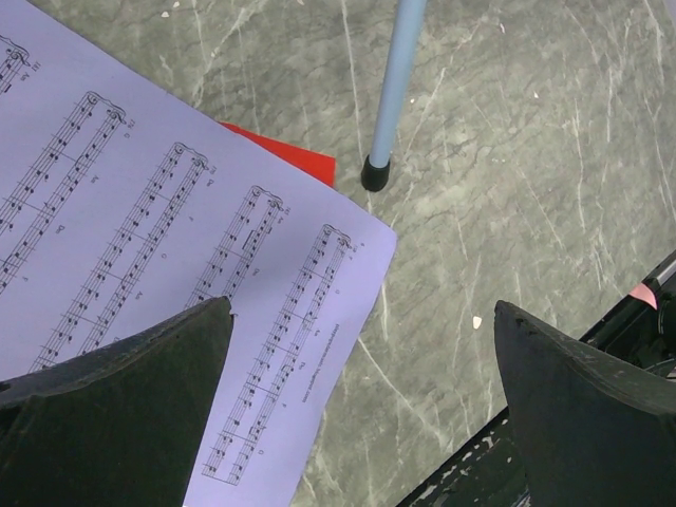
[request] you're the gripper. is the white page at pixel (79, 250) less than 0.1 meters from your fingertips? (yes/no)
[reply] No.
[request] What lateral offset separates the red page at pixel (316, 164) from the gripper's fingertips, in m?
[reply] 0.040 left
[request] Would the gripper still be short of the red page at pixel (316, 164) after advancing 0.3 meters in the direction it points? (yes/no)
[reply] No.
